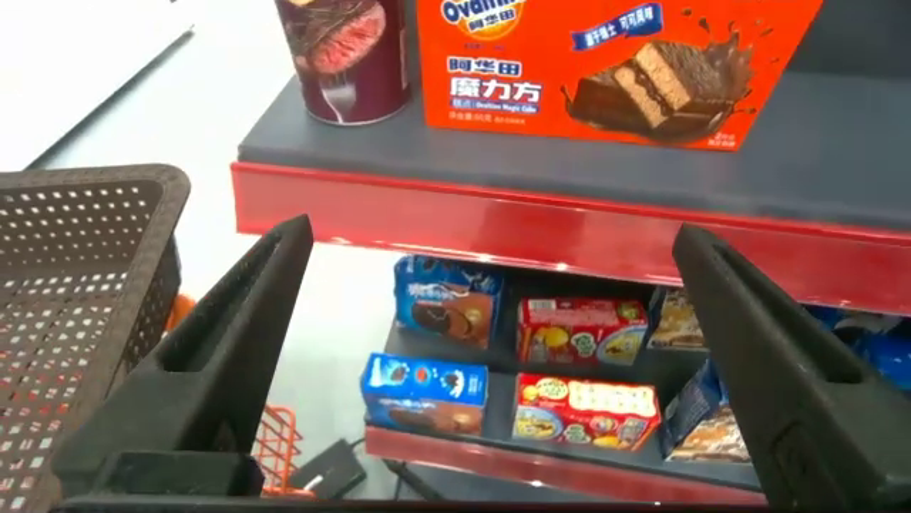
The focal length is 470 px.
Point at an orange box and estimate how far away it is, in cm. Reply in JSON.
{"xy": [612, 64], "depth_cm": 22.3}
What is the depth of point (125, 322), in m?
0.245
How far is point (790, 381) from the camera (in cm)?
8.1
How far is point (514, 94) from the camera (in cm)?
24.3
